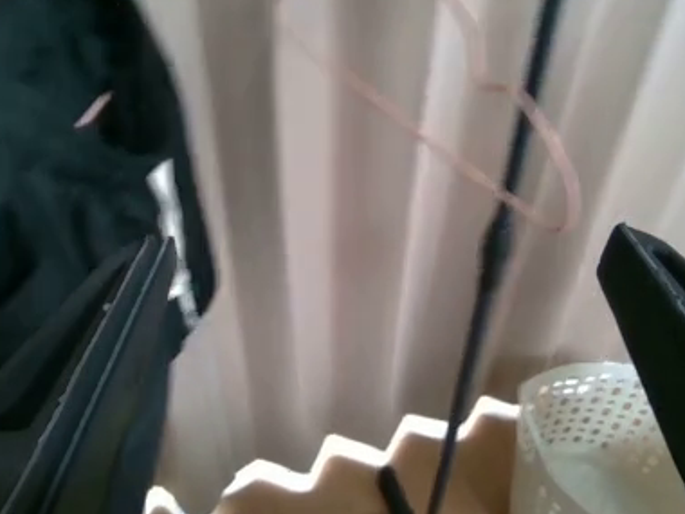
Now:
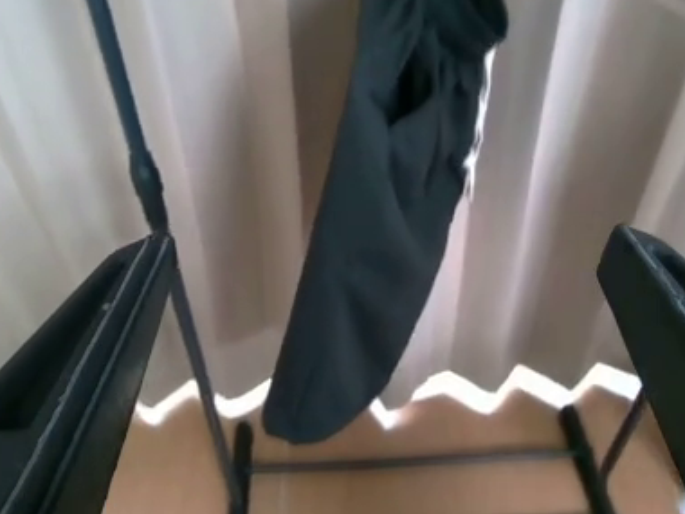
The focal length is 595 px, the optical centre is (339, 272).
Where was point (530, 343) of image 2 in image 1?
[336, 410]
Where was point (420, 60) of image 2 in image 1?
[23, 215]
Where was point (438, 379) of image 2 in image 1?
[247, 470]
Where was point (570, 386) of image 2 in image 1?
[383, 446]
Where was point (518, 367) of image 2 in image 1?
[329, 436]
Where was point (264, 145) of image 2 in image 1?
out of view
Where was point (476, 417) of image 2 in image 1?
[296, 500]
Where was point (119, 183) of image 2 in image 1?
out of view
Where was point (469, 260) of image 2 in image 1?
[249, 347]
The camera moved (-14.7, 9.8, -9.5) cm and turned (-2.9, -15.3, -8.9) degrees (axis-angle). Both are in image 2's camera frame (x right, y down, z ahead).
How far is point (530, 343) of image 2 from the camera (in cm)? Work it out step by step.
In image 1: (336, 410)
Lens distortion: small
Without the rotation = (336, 410) rotated by (2.9, 15.3, 8.9) degrees = (477, 393)
Disparity in x = 477 − 530 = -53 px
Pixels from centre = 477 − 339 = 138 px
Depth = (focal length × move right − pixels from centre × move ahead) / disparity = (595 × (-14.7) − 138 × (-9.5)) / (-53) = (-8746.5 − (-1311)) / (-53) = -7435.5 / (-53) = 140.3 cm
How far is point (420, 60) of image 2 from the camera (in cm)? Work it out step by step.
In image 1: (23, 215)
Lens distortion: small
Without the rotation = (23, 215) rotated by (2.9, 15.3, 8.9) degrees = (216, 159)
Disparity in x = 216 − 420 = -204 px
Pixels from centre = 216 − 339 = -123 px
Depth = (focal length × move right − pixels from centre × move ahead) / disparity = (595 × (-14.7) − (-123) × (-9.5)) / (-204) = (-8746.5 − 1168.5) / (-204) = -9915 / (-204) = 48.6 cm
